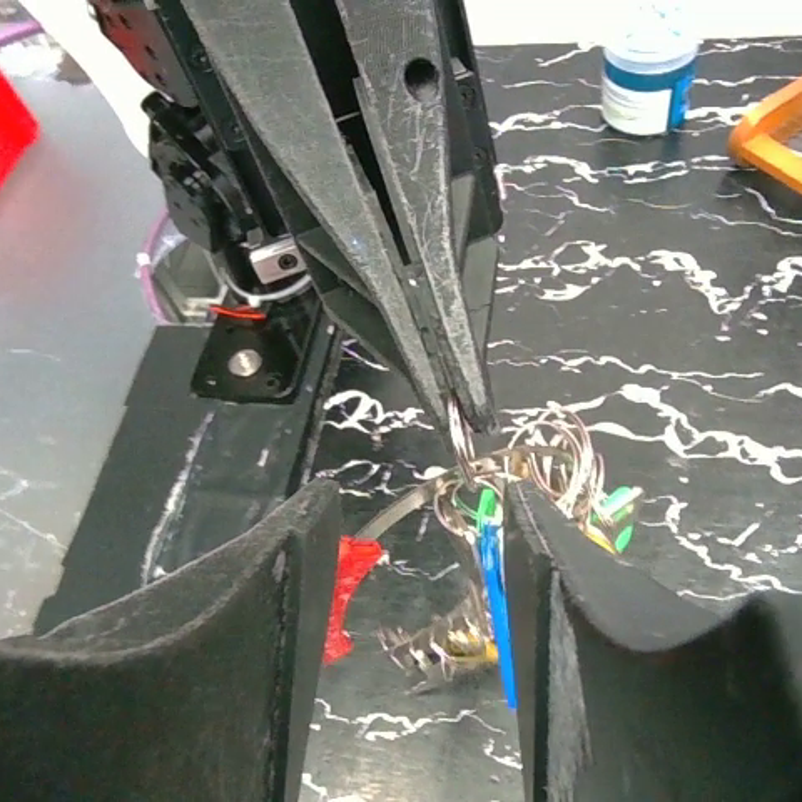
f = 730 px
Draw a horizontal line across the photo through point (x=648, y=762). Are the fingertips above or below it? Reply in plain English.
In the photo, the fingertips are above point (x=648, y=762).
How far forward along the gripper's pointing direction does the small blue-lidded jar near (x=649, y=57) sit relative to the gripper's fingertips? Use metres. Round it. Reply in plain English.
0.41 m ahead.
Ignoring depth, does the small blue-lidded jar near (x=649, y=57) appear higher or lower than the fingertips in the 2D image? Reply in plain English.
In the 2D image, the small blue-lidded jar near (x=649, y=57) appears higher than the fingertips.
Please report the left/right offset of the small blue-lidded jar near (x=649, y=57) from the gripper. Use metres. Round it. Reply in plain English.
0.14 m right to line up with the small blue-lidded jar near (x=649, y=57).
